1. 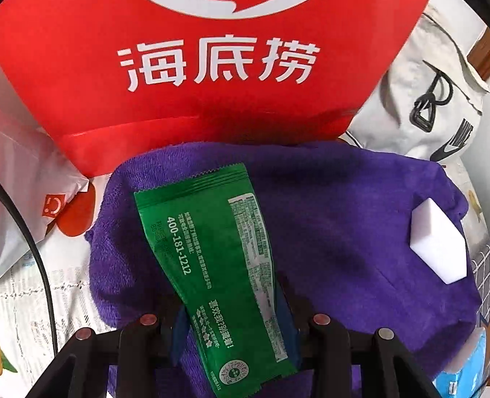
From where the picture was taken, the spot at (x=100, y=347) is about 6 cm away.
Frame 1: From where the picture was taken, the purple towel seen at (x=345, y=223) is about 16 cm away.
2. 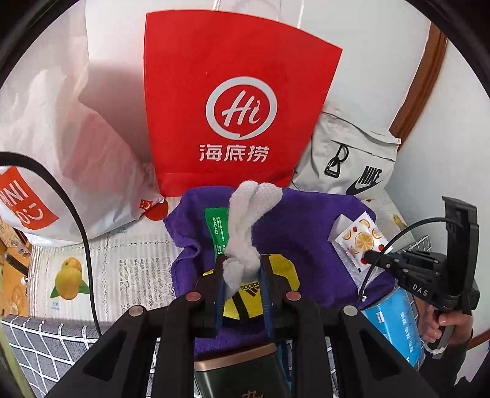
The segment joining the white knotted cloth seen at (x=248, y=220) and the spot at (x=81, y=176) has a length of 17 cm.
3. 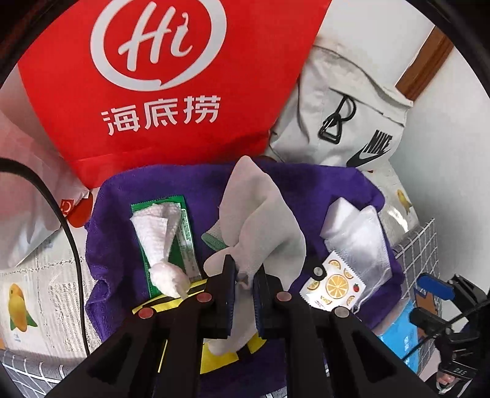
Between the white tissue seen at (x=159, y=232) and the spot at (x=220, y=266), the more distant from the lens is the white tissue seen at (x=159, y=232).
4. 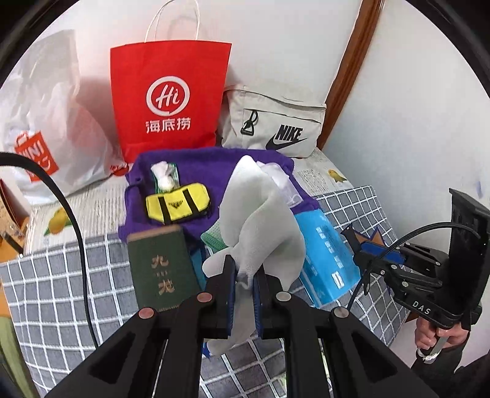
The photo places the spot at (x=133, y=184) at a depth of 29 cm.
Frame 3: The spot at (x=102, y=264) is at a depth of 11 cm.
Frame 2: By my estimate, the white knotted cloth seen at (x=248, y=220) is 14 cm from the camera.
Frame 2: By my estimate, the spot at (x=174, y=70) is 14 cm from the camera.
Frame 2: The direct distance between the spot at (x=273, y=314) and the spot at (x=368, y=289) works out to 27 cm.
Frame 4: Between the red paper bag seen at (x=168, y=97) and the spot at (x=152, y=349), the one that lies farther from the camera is the red paper bag seen at (x=168, y=97).
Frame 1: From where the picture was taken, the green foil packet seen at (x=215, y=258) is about 9 cm away.
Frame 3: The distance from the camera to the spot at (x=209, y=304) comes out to 7 cm.
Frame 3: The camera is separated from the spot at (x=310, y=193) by 23 cm.
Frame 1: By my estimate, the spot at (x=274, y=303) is 10 cm from the camera.
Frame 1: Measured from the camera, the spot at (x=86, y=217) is 14 cm away.
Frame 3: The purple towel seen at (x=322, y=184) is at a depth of 23 cm.
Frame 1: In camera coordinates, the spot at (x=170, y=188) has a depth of 9 cm.
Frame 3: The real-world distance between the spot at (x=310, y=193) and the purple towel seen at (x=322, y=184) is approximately 2 cm.
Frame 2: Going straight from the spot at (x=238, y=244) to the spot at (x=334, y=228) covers 23 cm.
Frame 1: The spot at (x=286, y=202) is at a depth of 16 cm.
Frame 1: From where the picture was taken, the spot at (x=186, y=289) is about 9 cm away.
